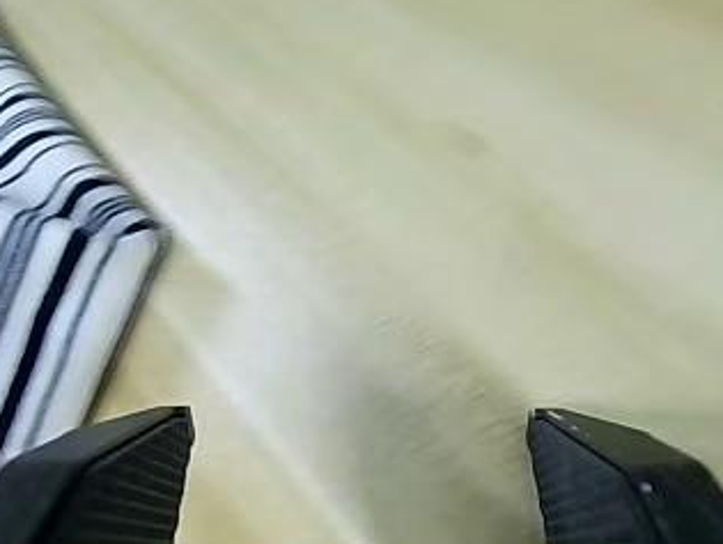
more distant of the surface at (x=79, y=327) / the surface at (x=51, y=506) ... the surface at (x=79, y=327)
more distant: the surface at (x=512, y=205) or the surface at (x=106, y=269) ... the surface at (x=106, y=269)
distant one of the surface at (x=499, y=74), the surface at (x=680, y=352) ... the surface at (x=499, y=74)
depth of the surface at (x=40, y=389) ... 143 mm
